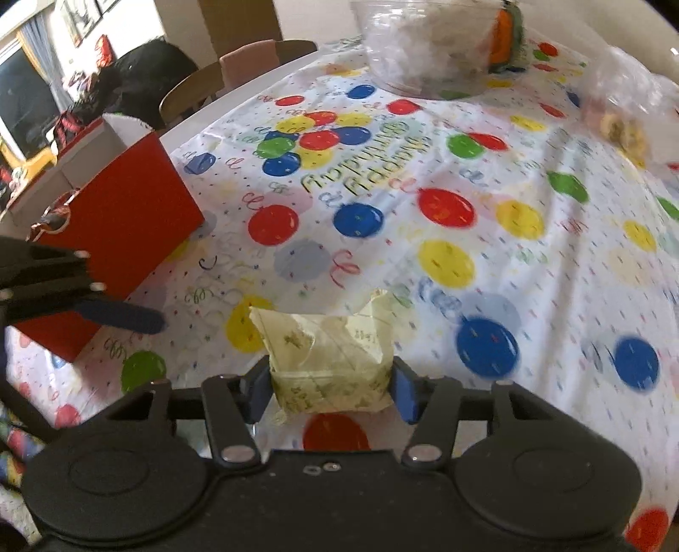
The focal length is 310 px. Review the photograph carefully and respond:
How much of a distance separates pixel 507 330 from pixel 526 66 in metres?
0.52

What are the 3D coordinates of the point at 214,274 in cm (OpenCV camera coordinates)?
(-9.0, -1.1, 23.0)

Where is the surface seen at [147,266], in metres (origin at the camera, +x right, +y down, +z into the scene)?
(-0.160, -0.020, 0.241)

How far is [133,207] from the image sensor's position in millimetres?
205

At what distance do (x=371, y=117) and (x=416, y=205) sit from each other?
16.1 cm

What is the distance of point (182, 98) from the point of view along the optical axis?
57.2 centimetres

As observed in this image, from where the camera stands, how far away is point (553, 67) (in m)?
0.36

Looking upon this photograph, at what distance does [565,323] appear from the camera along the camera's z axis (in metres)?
0.16

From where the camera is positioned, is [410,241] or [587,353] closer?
[587,353]

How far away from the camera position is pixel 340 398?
0.12m

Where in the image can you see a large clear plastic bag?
(424,46)

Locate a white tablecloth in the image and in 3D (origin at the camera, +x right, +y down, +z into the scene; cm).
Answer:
(551,254), at (15.8, -2.5, 18.8)

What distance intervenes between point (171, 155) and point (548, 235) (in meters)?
0.44

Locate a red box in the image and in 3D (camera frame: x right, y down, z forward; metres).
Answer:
[127, 212], at (-0.159, -0.060, 0.204)

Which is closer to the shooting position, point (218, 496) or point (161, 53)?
point (218, 496)

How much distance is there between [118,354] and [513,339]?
279 mm

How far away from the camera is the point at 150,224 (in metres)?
0.23

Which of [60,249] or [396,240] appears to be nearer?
[60,249]

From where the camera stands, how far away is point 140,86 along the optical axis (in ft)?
3.91

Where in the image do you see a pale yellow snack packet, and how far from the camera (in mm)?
[330,352], 120 mm

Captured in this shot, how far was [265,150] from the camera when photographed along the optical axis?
1.048 feet
